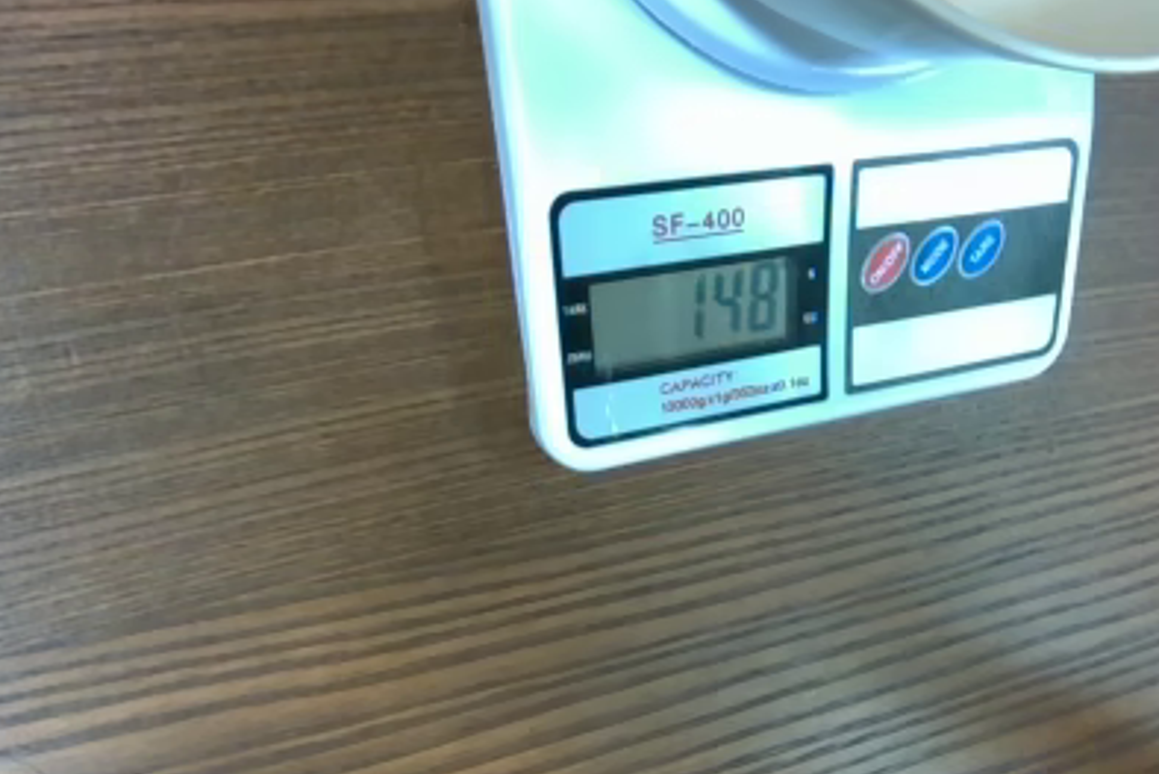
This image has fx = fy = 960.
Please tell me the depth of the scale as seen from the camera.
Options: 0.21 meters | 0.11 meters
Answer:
0.21 meters
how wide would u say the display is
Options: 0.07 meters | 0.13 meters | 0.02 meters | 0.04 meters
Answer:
0.02 meters
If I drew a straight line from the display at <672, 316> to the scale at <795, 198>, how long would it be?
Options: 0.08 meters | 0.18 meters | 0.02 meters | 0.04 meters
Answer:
0.04 meters
